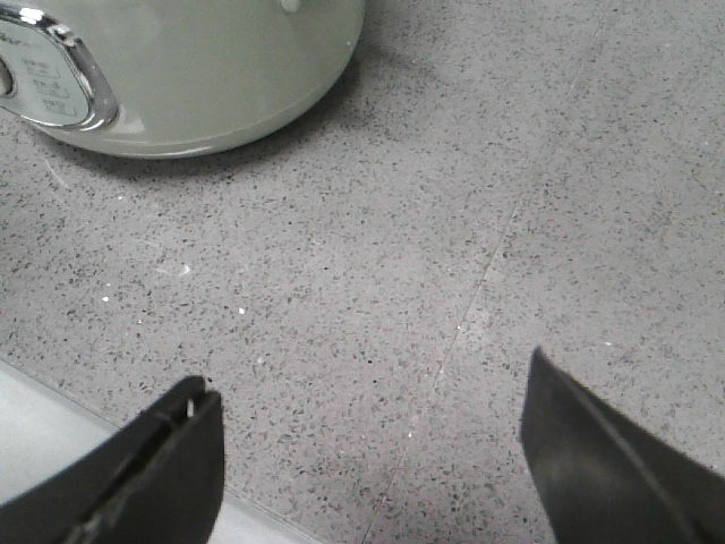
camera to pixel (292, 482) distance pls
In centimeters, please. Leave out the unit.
25.9

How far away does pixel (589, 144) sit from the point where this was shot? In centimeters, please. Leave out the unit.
36.5

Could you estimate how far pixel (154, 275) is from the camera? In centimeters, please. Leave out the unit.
31.0

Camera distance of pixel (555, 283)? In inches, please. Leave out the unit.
12.3

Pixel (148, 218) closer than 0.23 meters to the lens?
no

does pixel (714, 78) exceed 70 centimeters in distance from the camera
no

